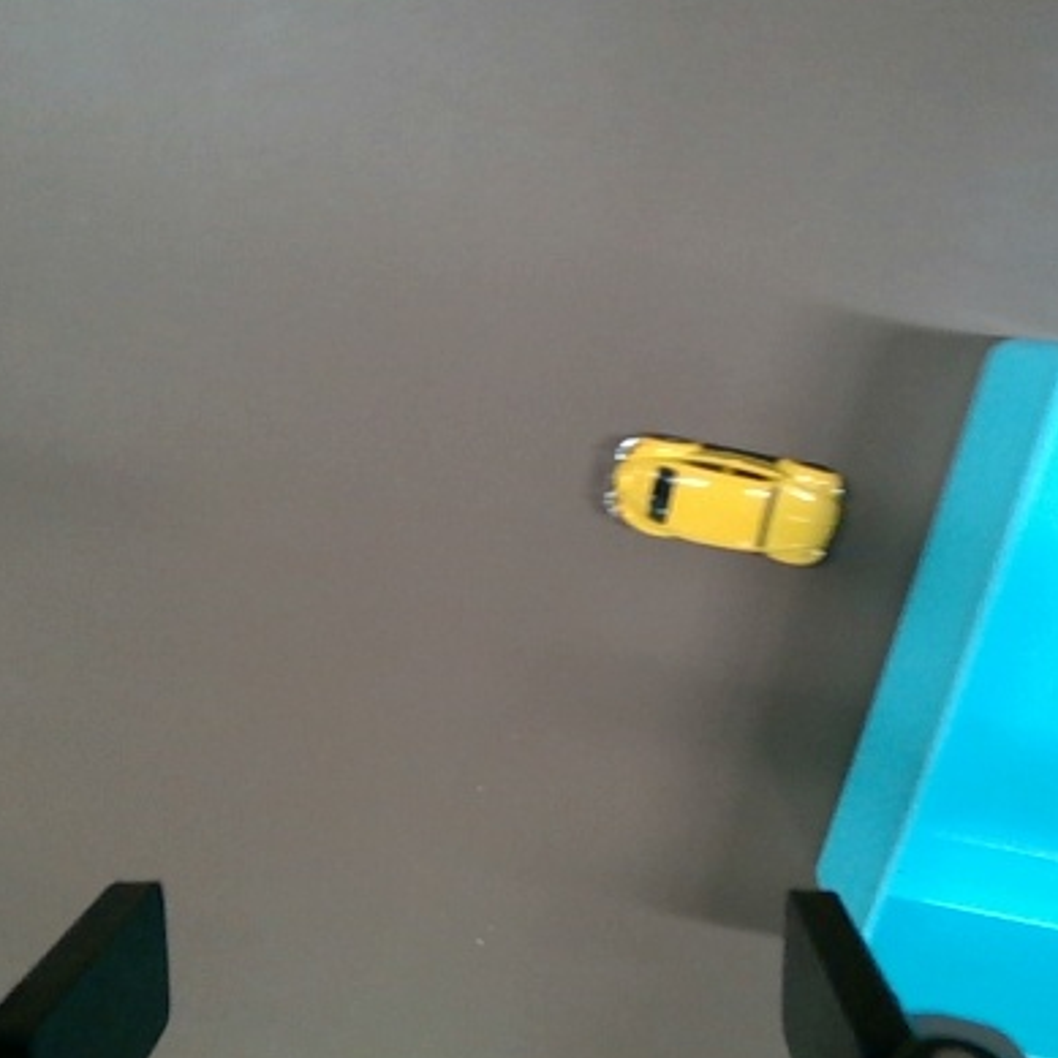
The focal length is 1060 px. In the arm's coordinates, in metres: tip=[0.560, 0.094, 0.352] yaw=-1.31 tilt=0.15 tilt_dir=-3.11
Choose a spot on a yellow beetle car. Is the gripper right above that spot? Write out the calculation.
Yellow beetle car: pixel (686, 490)
Spot straight below the gripper: (550, 462)
Offset right in the picture ≈ 0.063 m
Offset up in the picture ≈ -0.009 m
Picture right, in the arm's axes = (cos(yaw), sin(yaw)) = (cos(-1.31), sin(-1.31)) = (0.258, -0.966)
Picture up, in the arm's axes = (-sin(yaw), cos(yaw)) = (0.966, 0.258)
Move = offset right * picture right + offset up * picture up = 0.063 * (0.258, -0.966) + (-0.009) * (0.966, 0.258) = (0.008, -0.063) m
New position = tip + move = (0.560, 0.094) + (0.008, -0.063) = (0.568, 0.031) m
Length of the move = sqrt(0.008^2 + (-0.063)^2) = 0.064 m
Lined up (within 0.02 m)? 0.064 >= 0.02, so no
